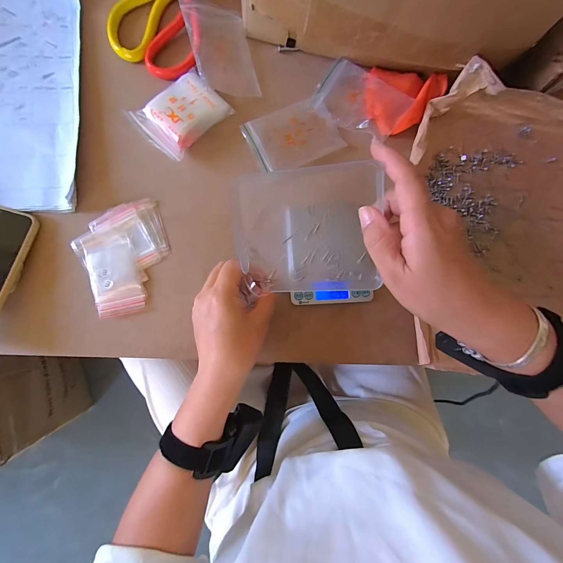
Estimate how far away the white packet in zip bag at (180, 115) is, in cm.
35.1
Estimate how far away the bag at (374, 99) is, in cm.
38.6
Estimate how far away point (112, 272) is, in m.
0.338
